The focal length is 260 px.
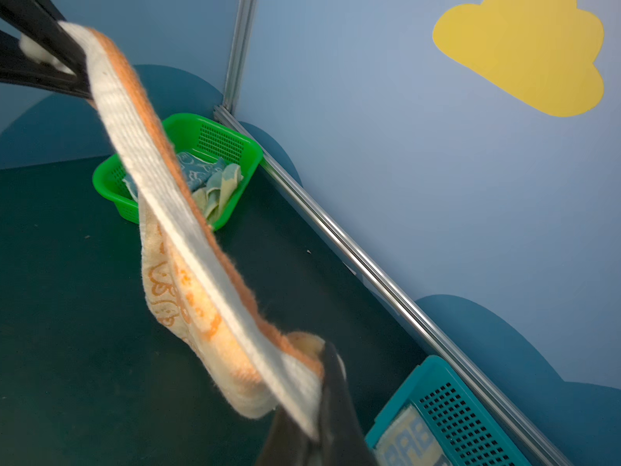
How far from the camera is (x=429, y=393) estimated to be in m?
0.528

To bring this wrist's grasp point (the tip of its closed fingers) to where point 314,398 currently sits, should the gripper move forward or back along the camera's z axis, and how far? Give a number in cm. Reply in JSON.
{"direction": "back", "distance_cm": 2.5}

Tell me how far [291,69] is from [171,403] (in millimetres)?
697

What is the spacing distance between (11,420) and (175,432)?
7.71 inches

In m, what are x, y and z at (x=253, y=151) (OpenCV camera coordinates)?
(-0.159, -0.215, 0.711)

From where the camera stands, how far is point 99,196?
1.875 feet

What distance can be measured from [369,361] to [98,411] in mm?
468

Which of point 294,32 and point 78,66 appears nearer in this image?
point 78,66

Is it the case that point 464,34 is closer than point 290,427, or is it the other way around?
point 290,427

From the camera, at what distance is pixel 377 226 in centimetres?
63.7

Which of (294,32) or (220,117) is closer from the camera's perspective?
(294,32)

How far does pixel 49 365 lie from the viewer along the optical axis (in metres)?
0.373

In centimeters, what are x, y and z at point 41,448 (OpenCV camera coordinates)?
(-33.3, 24.8, 32.7)

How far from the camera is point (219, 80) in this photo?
0.766 m

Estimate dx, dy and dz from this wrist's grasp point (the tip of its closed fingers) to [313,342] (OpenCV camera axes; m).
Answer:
(0.005, -0.008, 0.000)

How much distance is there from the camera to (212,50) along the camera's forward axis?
690 millimetres

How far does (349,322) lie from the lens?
2.021ft

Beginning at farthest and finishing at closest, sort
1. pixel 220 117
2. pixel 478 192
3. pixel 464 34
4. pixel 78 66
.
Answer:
1. pixel 220 117
2. pixel 478 192
3. pixel 464 34
4. pixel 78 66

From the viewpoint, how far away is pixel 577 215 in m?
0.401

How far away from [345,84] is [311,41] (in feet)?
0.439

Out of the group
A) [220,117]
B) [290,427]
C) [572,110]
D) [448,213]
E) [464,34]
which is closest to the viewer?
[290,427]

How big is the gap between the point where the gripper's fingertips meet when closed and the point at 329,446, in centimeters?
3.7

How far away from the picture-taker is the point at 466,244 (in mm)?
518

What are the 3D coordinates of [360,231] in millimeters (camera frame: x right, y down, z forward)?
(128, -7, 673)

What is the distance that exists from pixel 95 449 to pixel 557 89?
77.2 cm

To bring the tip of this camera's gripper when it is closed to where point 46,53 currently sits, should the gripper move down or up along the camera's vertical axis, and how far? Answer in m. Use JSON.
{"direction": "up", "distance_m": 0.132}

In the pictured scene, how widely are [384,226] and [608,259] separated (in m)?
0.350
